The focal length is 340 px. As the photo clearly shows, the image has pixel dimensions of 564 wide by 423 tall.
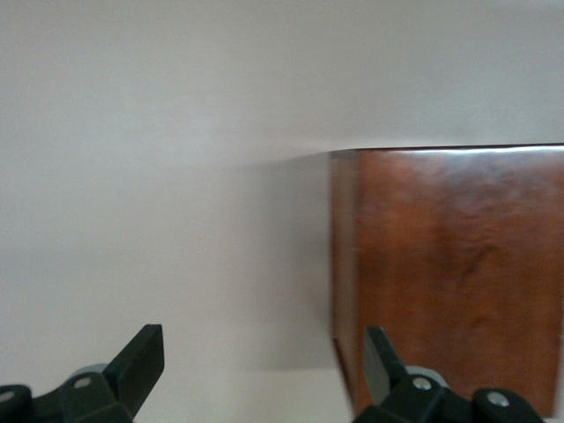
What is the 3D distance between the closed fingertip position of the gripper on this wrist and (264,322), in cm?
48.3

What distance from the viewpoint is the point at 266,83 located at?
0.56 meters

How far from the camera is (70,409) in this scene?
9.5 cm

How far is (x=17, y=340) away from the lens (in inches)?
24.72

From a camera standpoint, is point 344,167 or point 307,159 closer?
point 344,167

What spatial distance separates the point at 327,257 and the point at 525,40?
0.48 meters

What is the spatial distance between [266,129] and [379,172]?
0.836 feet

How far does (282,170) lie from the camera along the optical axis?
582 millimetres

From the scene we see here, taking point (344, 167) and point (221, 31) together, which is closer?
point (344, 167)

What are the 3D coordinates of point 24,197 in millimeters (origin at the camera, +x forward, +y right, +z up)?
(584, -450, 30)

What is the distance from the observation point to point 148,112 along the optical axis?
56.4 centimetres

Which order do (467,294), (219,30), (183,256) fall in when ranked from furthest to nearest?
(183,256), (219,30), (467,294)

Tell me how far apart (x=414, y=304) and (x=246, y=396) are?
41.6 cm

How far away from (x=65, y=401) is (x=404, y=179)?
354mm

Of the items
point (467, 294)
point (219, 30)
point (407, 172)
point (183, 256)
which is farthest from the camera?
point (183, 256)

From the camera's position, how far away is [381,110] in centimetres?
56.7

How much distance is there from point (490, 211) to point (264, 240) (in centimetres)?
34.9

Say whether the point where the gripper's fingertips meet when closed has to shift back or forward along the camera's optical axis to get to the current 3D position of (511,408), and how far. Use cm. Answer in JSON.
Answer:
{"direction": "back", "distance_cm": 7.3}

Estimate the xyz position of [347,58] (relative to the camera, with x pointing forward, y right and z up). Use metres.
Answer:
(0.553, 0.102, 0.255)

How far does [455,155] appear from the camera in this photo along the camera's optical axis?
37.4cm

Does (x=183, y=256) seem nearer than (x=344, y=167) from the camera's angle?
No

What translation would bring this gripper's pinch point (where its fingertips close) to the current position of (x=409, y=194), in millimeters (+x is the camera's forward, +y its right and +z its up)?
(216, 149, 86)

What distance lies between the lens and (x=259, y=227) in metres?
0.60

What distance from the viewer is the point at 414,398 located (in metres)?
0.10

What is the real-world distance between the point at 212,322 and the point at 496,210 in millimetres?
488

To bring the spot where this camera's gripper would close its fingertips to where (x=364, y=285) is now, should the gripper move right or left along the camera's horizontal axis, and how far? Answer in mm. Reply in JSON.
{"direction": "right", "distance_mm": 103}

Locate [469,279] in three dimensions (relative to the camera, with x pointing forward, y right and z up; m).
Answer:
(0.398, 0.216, -0.076)
